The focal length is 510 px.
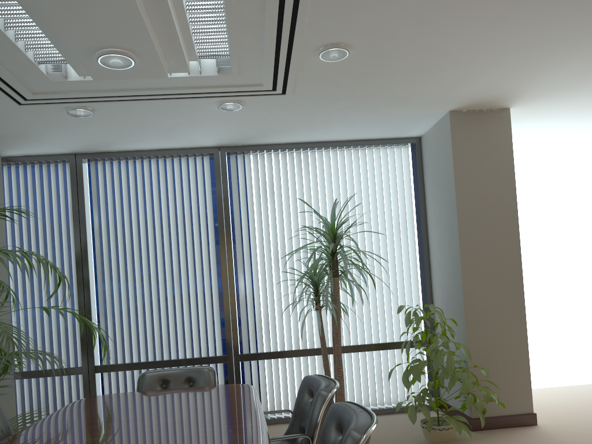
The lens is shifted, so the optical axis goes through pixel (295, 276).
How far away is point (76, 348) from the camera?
5.51 metres

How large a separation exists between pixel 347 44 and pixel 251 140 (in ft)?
7.20

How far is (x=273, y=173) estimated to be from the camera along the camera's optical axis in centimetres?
565

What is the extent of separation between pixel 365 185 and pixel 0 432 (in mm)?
4170

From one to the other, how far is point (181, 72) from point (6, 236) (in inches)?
129

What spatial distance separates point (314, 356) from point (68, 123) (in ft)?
11.0

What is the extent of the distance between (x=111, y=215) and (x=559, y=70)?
4.46 m

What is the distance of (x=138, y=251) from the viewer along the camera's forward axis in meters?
5.52

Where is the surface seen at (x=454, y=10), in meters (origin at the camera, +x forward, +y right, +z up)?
(3.02, 0.94, 1.57)

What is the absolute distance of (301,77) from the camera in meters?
3.84

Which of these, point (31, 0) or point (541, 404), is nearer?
point (31, 0)

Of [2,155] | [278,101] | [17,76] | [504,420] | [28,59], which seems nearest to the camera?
[28,59]

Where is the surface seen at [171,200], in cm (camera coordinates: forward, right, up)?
(558, -136, 82)

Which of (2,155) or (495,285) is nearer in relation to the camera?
(495,285)

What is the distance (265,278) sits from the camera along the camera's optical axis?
221 inches

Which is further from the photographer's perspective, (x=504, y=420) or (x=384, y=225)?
(x=384, y=225)

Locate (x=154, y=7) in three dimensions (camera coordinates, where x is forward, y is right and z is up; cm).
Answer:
(260, -72, 137)

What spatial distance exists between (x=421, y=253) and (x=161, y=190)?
9.78 ft

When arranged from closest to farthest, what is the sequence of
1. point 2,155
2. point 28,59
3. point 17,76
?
point 28,59 → point 17,76 → point 2,155

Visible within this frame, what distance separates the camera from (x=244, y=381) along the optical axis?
5.64 meters

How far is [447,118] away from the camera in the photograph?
4.90 metres

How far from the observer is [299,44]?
328 cm

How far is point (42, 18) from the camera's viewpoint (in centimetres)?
262
